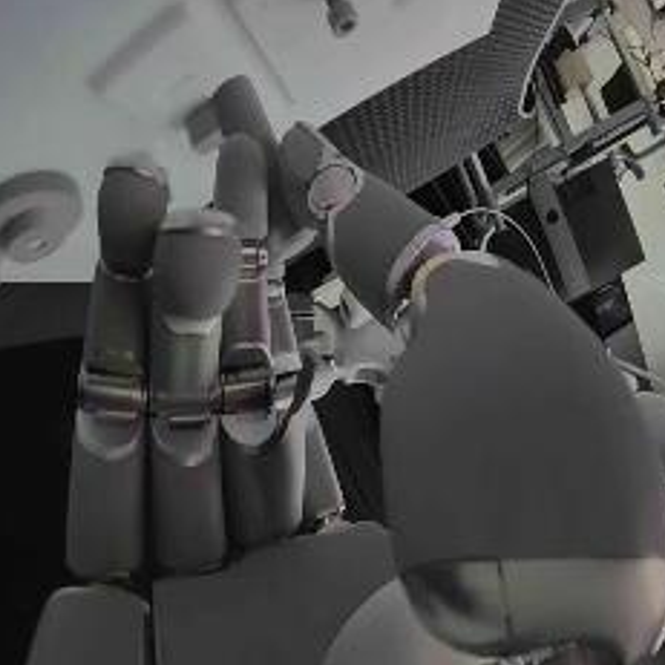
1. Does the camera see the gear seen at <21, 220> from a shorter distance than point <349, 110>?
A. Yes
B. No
A
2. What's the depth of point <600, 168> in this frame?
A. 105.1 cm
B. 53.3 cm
A
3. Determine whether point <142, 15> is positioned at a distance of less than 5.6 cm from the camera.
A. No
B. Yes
A
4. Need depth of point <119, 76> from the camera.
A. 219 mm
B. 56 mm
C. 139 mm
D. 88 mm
C
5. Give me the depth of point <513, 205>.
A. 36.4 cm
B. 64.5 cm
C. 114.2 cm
C
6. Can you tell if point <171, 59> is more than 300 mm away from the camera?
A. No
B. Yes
A
